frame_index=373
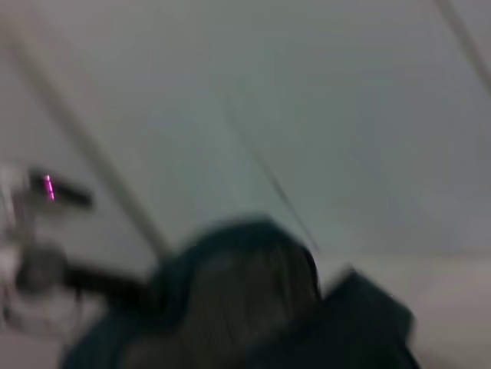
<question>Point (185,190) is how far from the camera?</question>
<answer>roughly 41.7 inches</answer>
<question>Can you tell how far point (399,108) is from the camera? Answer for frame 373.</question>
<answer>roughly 18.2 inches</answer>
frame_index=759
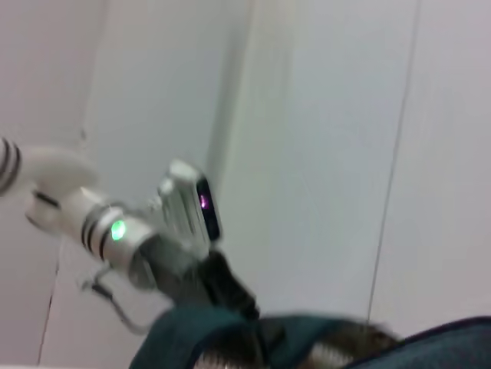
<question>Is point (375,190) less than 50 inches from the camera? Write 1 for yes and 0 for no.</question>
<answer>1</answer>
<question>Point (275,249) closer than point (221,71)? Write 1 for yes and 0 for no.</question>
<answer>1</answer>
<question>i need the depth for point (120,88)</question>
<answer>roughly 59.9 inches</answer>
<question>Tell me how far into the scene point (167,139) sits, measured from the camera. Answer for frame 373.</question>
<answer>roughly 38.4 inches</answer>
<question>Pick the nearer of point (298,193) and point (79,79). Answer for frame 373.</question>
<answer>point (298,193)</answer>
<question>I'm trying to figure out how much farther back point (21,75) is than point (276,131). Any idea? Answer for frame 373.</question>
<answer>roughly 30.3 inches</answer>
